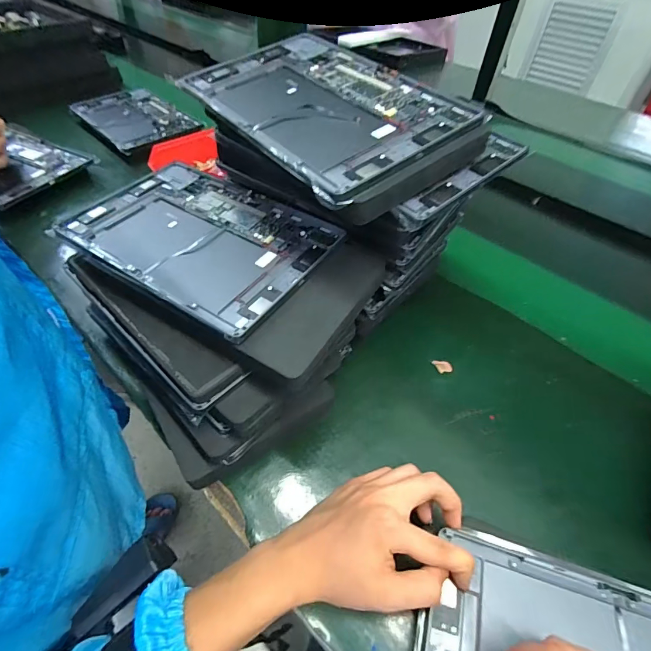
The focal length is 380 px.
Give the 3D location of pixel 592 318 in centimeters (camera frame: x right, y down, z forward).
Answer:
(33.6, -0.8, 48.2)

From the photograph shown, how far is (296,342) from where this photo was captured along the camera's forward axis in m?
0.31

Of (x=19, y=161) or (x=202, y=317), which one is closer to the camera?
(x=202, y=317)

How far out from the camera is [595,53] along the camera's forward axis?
1805 millimetres

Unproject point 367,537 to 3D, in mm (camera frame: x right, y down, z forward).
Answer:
(29, 144, 260)

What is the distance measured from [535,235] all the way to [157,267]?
2.103 feet

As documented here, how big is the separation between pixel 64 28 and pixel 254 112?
74.4cm

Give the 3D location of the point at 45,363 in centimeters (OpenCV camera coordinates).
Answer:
(-20.2, 2.7, 27.7)

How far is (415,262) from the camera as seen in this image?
40.3 centimetres

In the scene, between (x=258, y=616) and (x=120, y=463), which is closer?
(x=258, y=616)

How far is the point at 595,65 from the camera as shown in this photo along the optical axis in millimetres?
1830

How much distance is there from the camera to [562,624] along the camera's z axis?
26.5 cm

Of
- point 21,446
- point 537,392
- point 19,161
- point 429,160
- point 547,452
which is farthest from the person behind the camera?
point 19,161

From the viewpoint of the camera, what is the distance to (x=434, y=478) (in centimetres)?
29.1

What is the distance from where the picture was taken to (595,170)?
33.86 inches

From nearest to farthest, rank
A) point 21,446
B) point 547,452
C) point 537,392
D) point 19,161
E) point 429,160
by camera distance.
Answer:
point 21,446 < point 429,160 < point 547,452 < point 537,392 < point 19,161

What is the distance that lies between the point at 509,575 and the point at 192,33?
2338mm

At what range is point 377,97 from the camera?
0.35 metres

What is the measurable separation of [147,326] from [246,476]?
0.16 metres

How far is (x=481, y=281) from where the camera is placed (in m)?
0.53

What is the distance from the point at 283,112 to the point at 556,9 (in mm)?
2246

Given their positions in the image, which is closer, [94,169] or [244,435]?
[244,435]

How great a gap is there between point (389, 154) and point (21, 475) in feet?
1.09
